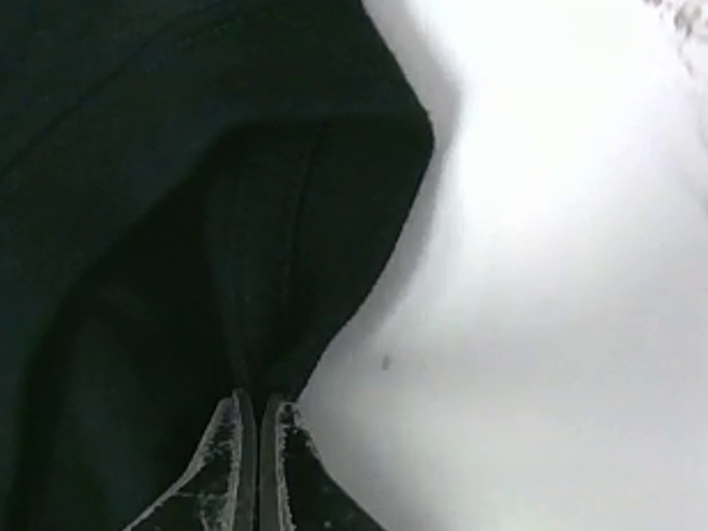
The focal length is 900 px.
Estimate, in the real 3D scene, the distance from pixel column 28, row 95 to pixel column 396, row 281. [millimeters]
75 millimeters
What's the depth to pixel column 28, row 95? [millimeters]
160 millimeters
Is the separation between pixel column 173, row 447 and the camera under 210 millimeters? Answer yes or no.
yes
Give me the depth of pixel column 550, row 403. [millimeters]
145 millimeters
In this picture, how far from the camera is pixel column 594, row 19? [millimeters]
136 millimeters
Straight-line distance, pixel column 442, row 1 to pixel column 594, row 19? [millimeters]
23 millimeters
